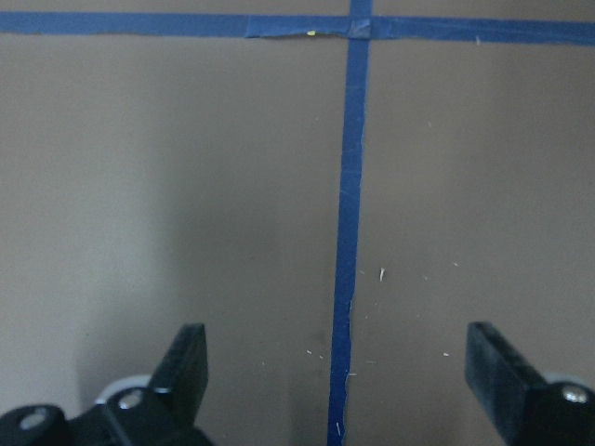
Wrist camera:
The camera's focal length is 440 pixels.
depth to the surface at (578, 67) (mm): 193
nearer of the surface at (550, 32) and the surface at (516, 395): surface at (516, 395)
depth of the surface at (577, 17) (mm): 190
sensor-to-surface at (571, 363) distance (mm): 216
